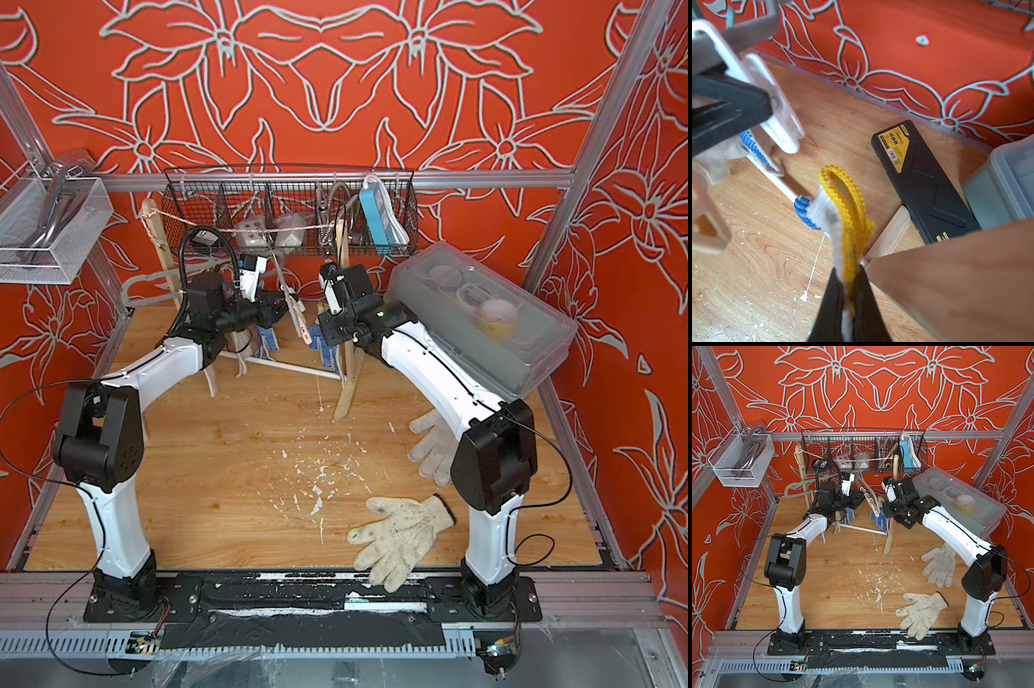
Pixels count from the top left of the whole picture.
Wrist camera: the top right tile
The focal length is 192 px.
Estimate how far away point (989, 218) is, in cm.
29.9
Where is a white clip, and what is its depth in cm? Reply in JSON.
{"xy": [773, 97], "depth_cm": 10.9}
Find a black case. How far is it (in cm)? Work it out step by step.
Position in the image: (924, 183)
Edges: (899, 197), (944, 172)
Span in pixels = √((944 - 899)² + (197 - 172)²) = 51 px
Physical span ≈ 9.4 cm
Distance from the camera = focal length × physical span / span in pixels = 192 × 9.4 / 51 = 35.4 cm
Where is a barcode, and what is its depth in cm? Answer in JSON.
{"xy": [891, 153], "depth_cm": 35.4}
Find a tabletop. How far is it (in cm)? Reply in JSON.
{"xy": [729, 281], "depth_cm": 29.9}
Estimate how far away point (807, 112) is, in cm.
41.3
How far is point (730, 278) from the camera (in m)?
0.301
